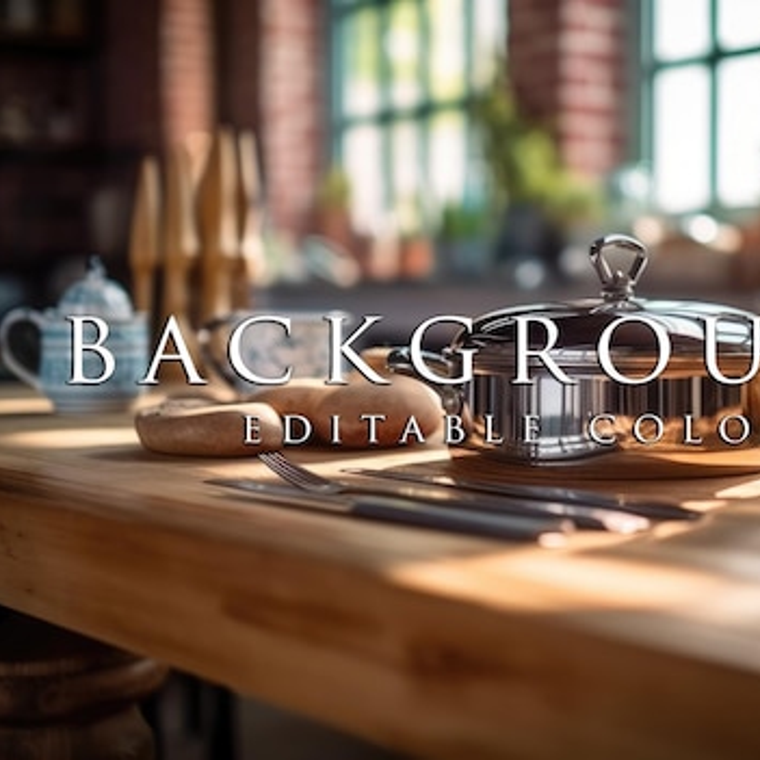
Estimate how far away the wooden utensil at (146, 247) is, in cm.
185.9
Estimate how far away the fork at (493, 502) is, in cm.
77.0
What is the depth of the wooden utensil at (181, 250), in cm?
183.8
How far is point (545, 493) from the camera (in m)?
0.772
